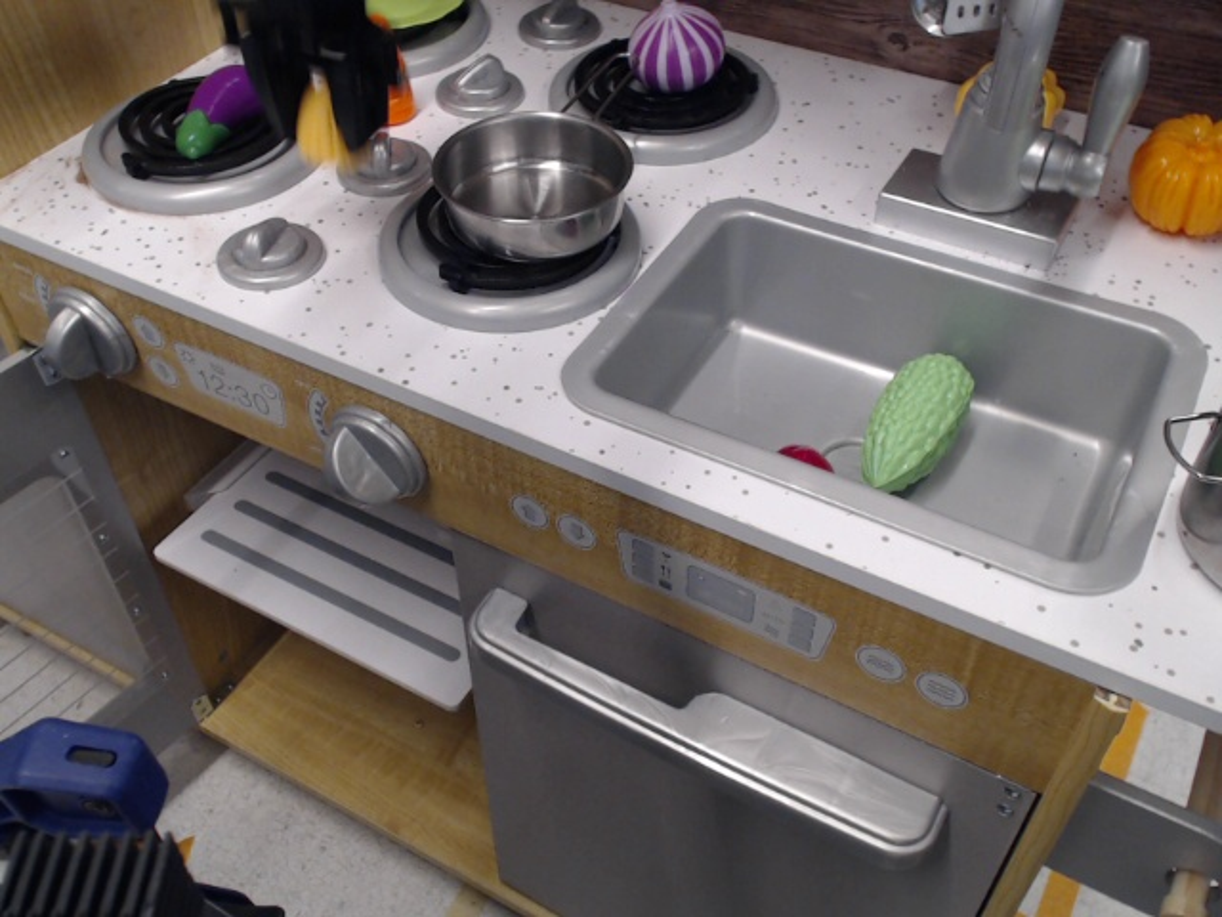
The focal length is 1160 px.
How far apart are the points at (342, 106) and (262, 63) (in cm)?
4.4
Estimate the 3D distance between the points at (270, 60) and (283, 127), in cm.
3.7
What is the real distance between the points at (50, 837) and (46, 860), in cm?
0.6
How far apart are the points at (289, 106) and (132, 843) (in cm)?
41.6
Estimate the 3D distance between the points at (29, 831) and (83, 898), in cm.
7.1
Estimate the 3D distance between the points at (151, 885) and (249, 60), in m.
0.447
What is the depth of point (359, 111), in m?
0.557
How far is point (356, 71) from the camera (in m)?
0.542
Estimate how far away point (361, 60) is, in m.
0.543
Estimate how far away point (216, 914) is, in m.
0.229
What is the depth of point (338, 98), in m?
0.554
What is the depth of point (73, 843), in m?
0.273
